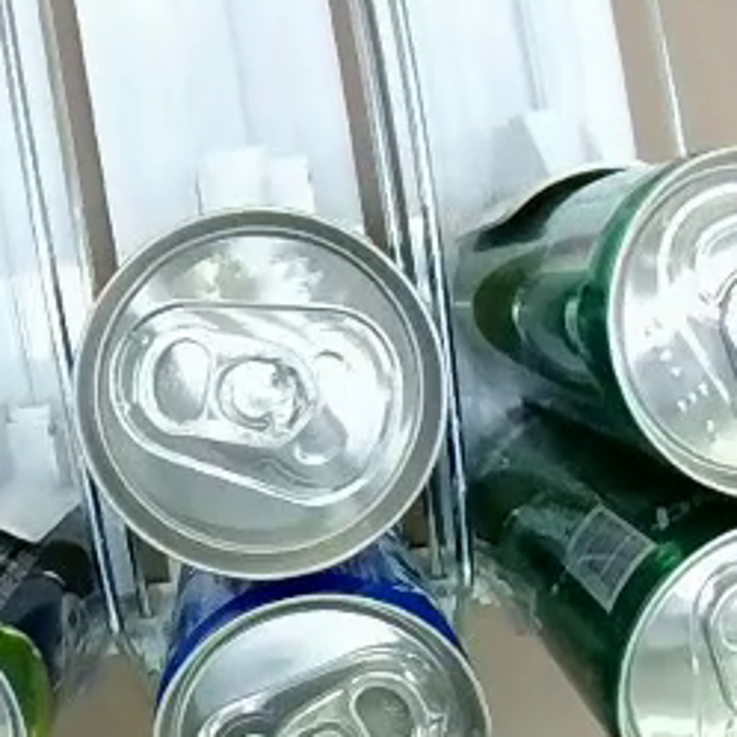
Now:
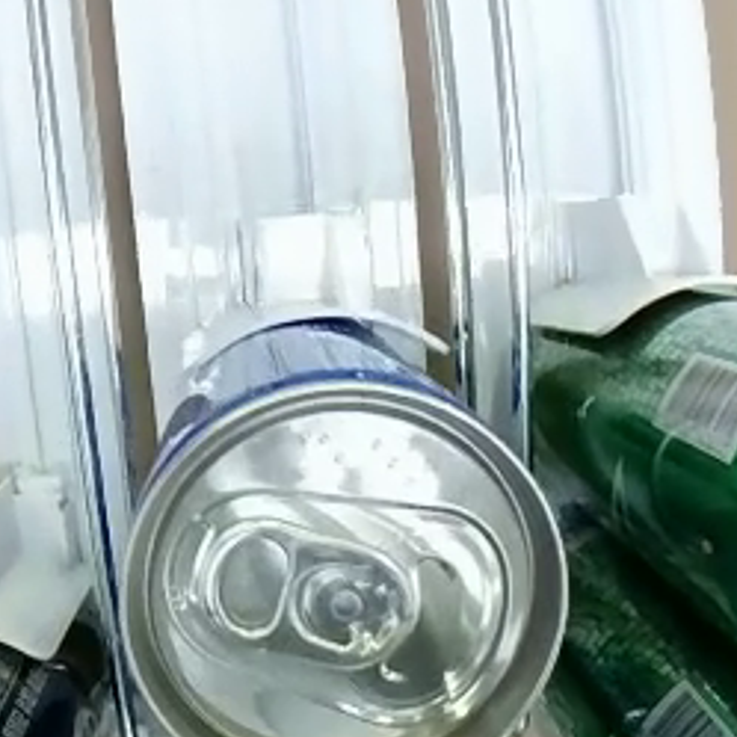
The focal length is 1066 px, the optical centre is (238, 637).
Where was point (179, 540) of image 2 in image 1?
[118, 355]
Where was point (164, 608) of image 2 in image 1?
[111, 414]
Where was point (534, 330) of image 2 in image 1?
[462, 236]
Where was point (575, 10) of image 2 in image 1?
out of view
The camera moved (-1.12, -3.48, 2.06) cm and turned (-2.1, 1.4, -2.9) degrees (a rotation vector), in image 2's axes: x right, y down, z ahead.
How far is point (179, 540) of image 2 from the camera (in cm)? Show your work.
Match in image 1: (118, 355)
Lens distortion: too large to triangulate
Estimated depth ≈ 12.2 cm
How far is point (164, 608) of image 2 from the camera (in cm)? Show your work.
Match in image 1: (111, 414)
Lens distortion: small
Corrected for the turn = (111, 414) rotated by (2.1, -1.4, 2.9) degrees = (96, 365)
Parallax in y = 365 − 608 = -243 px
Pixels from centre = 365 − 637 = -272 px
Depth = (focal length × move down − pixels from centre × move ahead) / parallax = (1066 × (-3.48) − (-272) × 2.06) / (-243) = (-3709.68 − (-560.32)) / (-243) = -3149.36 / (-243) = 13.0 cm
